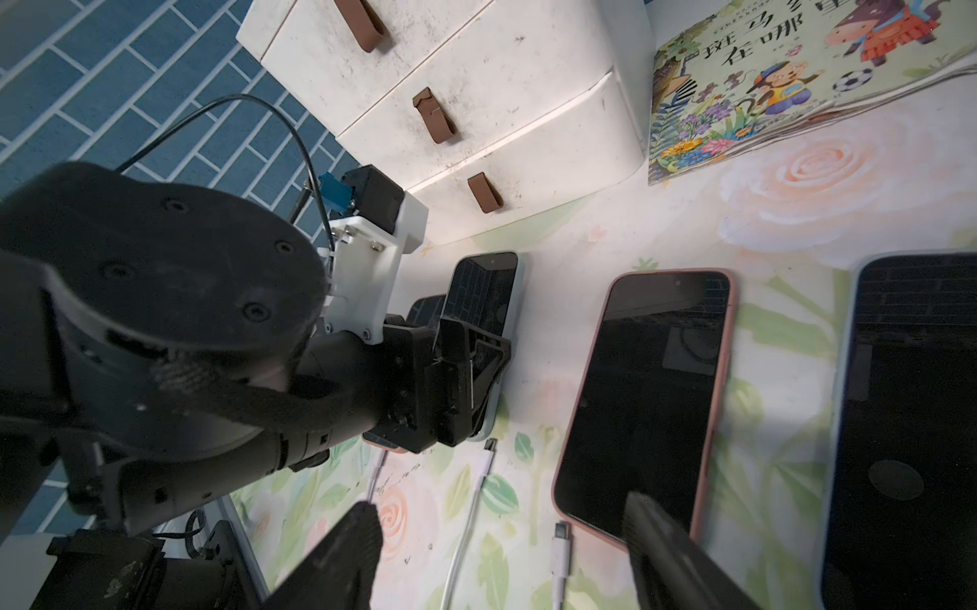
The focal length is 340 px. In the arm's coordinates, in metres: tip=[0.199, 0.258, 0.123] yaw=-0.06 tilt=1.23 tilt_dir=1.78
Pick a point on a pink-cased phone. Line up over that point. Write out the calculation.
Pink-cased phone: at (651, 400)
Spot straight below the gripper: (637, 558)
Error right in the image ≈ 0.027 m
Error up in the image ≈ 0.067 m
Image right, in the arm's axes = (cos(yaw), sin(yaw)) = (cos(-0.06), sin(-0.06)) = (0.998, -0.060)
Image up, in the arm's axes = (-sin(yaw), cos(yaw)) = (0.060, 0.998)
Move = error right × image right + error up × image up = 0.027 × (0.998, -0.060) + 0.067 × (0.060, 0.998) = (0.031, 0.065) m
Goal = tip + move = (0.199, 0.258) + (0.031, 0.065) = (0.230, 0.323) m
Length of the move = √(0.031² + 0.065²) = 0.072 m
Lined up before moving (within 0.02 m)? 0.072 ≥ 0.02, so no
